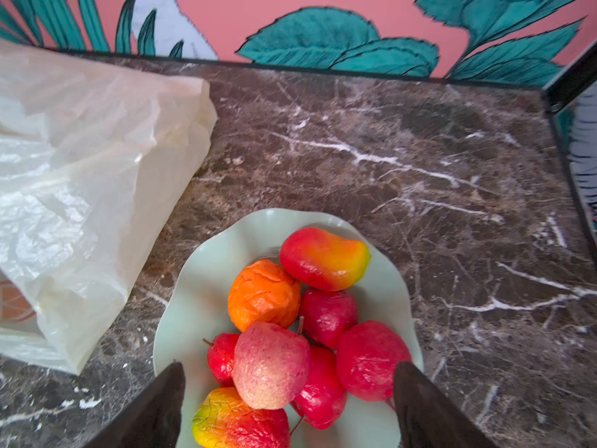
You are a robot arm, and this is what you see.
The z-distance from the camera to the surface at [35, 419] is 24 cm.
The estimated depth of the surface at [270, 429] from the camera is 18 cm.
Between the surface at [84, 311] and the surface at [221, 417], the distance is 13 cm.
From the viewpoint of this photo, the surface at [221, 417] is 18 cm away.
